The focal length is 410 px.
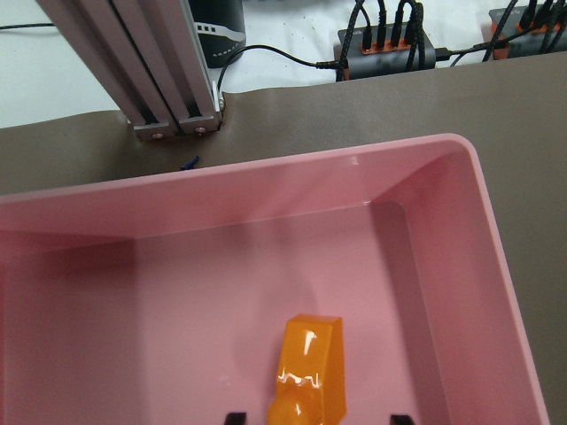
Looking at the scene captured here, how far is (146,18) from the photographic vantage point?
7.99 inches

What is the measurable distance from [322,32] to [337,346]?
36.8 cm

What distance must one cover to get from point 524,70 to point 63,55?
0.480 m

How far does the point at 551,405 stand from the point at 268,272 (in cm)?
22.0

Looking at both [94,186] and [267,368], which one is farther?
[267,368]

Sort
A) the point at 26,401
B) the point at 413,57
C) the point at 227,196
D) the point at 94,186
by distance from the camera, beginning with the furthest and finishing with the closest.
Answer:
the point at 413,57 → the point at 26,401 → the point at 227,196 → the point at 94,186

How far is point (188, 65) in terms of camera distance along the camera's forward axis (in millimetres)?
246

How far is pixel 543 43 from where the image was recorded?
40.1cm

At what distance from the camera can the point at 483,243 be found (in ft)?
0.714

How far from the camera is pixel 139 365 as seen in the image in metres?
0.287

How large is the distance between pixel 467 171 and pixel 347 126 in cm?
13.0

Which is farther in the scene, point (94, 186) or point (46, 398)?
point (46, 398)

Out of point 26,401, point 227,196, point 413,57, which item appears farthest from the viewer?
point 413,57

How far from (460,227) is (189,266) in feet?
0.617

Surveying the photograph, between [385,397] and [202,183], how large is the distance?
0.194m

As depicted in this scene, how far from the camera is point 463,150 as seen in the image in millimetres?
223

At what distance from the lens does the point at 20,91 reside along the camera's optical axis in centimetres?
46.0

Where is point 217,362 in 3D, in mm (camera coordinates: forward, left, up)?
(288, 47, -107)

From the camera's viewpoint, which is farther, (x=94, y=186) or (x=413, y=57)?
(x=413, y=57)

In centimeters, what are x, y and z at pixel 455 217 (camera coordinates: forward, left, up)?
(24.3, -10.1, -0.4)

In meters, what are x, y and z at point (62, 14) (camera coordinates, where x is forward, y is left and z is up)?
(0.191, 0.104, 0.092)

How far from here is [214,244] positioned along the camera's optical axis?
309 mm

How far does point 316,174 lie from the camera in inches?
9.45
